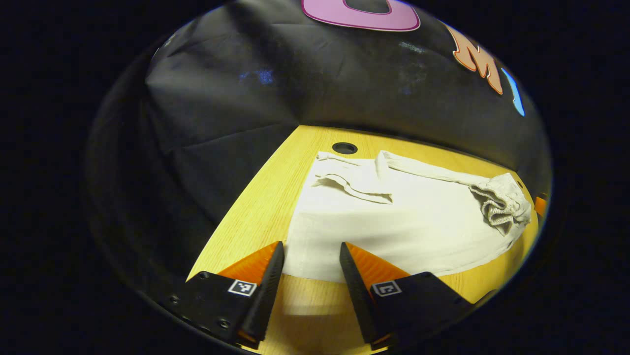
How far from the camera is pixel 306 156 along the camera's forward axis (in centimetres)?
30.8

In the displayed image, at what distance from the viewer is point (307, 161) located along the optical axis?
0.290 meters

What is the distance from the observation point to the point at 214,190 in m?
0.443

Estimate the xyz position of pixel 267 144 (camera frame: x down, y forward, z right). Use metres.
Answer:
(-0.116, 0.423, -0.134)

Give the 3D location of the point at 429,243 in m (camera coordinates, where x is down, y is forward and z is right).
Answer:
(0.090, 0.143, 0.144)

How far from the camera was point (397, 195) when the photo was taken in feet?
0.705

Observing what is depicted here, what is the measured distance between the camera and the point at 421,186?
233 mm

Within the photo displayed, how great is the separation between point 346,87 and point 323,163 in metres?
0.231

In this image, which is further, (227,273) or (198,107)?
(198,107)

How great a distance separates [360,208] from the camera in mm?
196

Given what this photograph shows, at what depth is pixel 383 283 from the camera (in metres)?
0.065

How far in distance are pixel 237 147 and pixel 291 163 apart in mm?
219

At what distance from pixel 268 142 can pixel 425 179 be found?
0.402 metres

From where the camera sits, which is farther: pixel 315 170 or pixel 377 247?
pixel 315 170

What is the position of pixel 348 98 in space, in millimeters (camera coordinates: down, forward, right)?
(-228, 336, 83)

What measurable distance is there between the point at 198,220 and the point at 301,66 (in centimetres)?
61.0

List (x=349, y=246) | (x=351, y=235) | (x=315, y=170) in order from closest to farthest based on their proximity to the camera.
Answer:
(x=349, y=246) < (x=351, y=235) < (x=315, y=170)

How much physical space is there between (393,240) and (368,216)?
48mm

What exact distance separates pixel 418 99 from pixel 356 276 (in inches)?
16.80

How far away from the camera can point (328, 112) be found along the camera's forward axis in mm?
382

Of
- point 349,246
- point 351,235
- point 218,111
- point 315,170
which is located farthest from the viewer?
point 218,111

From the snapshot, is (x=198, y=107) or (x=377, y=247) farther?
(x=198, y=107)

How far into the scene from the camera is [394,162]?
0.861 ft
